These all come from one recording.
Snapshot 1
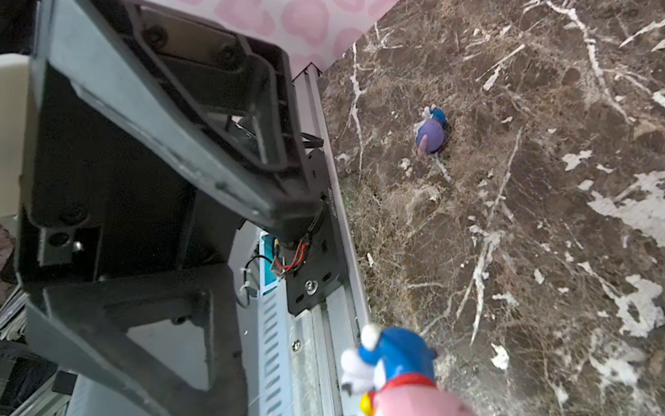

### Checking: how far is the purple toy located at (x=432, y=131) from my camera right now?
Around 392 millimetres

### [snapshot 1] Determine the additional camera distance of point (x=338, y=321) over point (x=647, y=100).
Around 126 millimetres

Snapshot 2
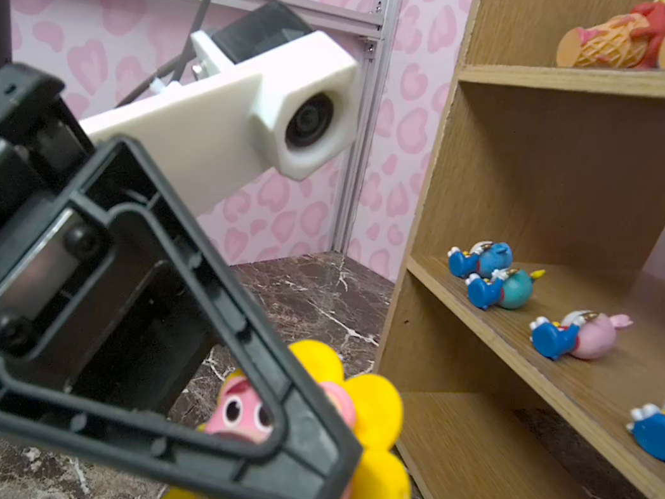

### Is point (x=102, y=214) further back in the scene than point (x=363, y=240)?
No

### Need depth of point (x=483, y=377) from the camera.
Around 514 millimetres

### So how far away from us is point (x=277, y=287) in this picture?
Around 713 millimetres

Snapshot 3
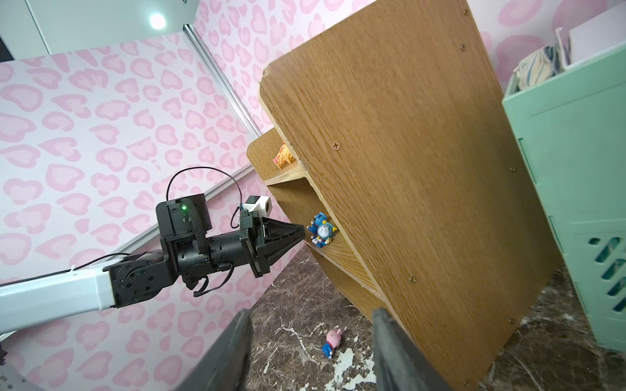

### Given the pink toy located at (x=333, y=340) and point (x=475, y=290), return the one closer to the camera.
Point (x=475, y=290)

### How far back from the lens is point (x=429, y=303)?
Around 236 millimetres

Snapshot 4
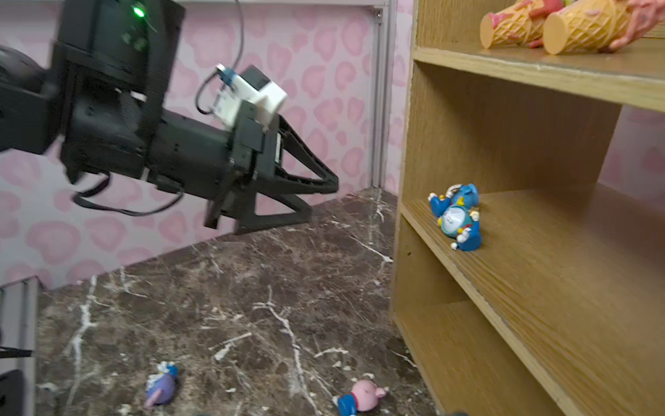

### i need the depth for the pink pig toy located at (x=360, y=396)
Around 367 millimetres

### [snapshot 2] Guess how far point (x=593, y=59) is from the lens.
Around 315 millimetres

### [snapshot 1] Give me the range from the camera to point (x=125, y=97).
Around 119 millimetres

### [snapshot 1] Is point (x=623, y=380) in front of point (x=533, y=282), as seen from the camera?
Yes

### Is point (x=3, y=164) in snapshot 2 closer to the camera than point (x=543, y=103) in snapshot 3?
Yes

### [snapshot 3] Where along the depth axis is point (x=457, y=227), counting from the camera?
Around 245 millimetres

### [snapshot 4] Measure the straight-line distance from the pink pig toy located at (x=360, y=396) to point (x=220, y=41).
Around 582 millimetres

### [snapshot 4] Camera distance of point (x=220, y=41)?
Around 649 millimetres

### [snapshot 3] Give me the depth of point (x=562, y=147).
Around 168 millimetres

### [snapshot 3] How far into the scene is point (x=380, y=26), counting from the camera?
Around 211 millimetres

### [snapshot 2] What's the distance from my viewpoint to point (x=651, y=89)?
Around 219 millimetres

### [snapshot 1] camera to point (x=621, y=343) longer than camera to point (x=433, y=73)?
No

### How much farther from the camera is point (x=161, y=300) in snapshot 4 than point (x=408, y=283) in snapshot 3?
310 millimetres

